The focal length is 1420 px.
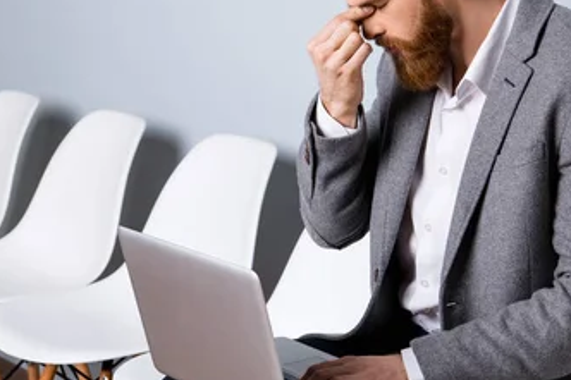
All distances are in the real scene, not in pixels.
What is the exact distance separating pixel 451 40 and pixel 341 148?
0.72 ft

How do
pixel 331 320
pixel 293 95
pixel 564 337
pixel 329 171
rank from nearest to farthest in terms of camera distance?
pixel 564 337
pixel 329 171
pixel 331 320
pixel 293 95

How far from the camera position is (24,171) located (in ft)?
13.2

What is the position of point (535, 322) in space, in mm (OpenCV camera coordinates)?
(301, 159, 1710)

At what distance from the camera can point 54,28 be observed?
12.3 ft

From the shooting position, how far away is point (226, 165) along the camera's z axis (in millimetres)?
2819

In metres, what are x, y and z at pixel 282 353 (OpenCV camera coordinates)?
(0.00, 0.23, 1.96)

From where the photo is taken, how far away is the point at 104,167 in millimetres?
3129

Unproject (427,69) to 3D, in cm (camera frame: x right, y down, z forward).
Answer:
(19, -16, 188)

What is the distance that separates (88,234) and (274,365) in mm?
1525

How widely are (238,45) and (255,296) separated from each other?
57.1 inches

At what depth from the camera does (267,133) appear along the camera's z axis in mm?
2997

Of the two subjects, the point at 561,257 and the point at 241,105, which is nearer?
the point at 561,257

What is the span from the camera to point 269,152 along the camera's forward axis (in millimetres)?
2763

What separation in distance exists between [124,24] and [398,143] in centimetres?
158

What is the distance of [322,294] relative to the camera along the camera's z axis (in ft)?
8.19

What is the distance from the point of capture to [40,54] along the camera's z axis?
3817mm

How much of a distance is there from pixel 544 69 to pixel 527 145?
100mm

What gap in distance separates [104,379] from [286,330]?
36 cm

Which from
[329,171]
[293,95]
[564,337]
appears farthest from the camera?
[293,95]

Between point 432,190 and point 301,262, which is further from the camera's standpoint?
point 301,262

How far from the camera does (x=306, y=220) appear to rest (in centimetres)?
208

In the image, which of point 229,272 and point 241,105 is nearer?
point 229,272
